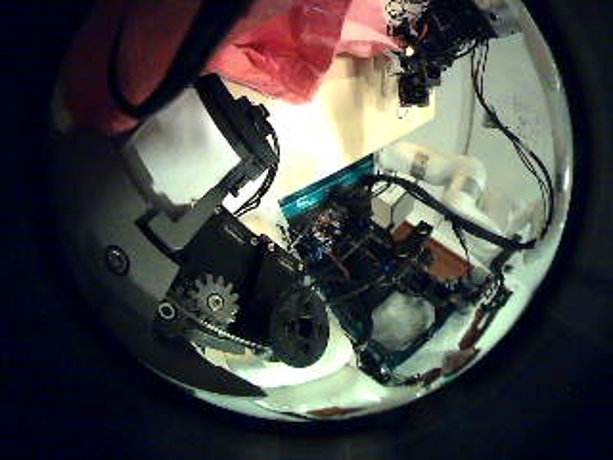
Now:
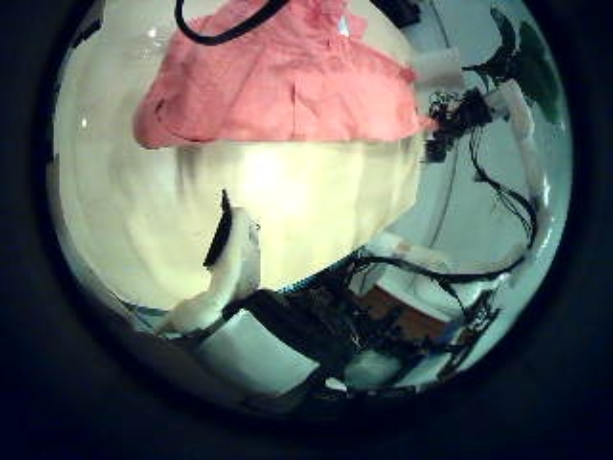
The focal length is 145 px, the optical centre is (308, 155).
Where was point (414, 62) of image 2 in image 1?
out of view
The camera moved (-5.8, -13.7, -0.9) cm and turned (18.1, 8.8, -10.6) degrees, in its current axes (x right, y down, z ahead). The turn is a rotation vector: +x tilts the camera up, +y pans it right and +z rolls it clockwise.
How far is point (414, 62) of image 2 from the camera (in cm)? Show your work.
Match in image 1: out of view, so can't triangulate
Depth ≈ 42.8 cm
